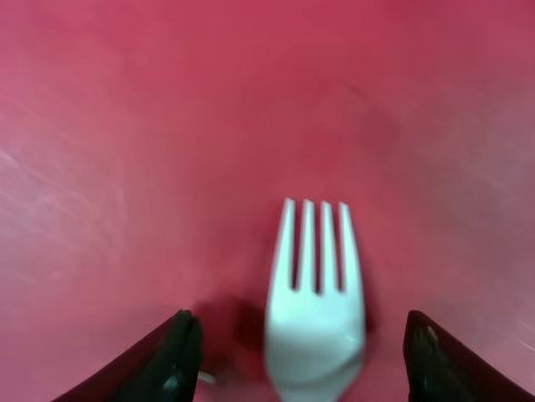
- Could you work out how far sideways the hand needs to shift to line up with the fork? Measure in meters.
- 0.004 meters right
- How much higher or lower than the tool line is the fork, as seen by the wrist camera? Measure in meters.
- 0.005 meters up
